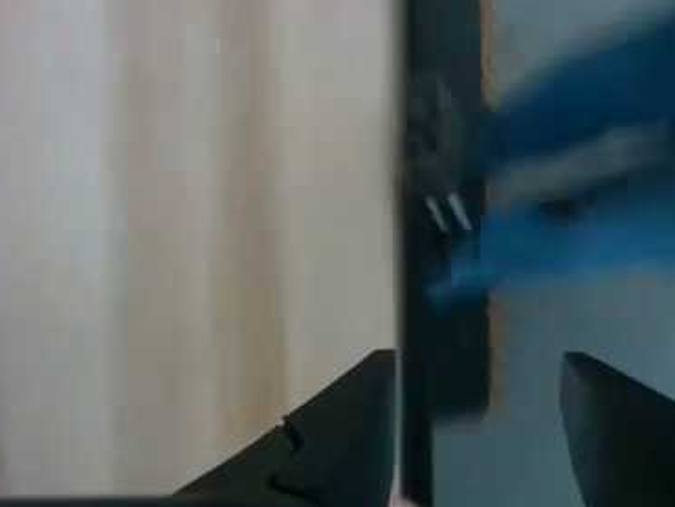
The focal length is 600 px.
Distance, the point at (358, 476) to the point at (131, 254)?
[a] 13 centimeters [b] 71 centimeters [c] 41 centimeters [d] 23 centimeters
[d]
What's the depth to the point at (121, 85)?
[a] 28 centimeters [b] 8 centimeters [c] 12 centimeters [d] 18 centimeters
[a]
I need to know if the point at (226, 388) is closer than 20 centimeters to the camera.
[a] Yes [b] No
[b]
